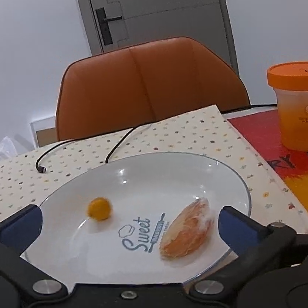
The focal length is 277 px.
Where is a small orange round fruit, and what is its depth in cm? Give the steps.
Pixel: (99, 209)
Opposite edges: (94, 220), (105, 197)
Span in the image = √((105 − 94)² + (220 − 197)²) = 25 px
Actual span ≈ 2.7 cm
Distance from the camera = focal length × actual span / span in the image = 277 × 2.7 / 25 = 29.9 cm
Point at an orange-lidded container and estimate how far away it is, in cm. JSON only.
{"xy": [304, 108], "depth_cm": 28.8}
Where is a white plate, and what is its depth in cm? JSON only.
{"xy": [158, 171], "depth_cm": 30.9}
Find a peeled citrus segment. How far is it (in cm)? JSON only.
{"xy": [187, 236], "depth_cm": 20.7}
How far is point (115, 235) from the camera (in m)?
0.255
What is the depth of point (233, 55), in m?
1.590
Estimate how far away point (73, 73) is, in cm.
62.5
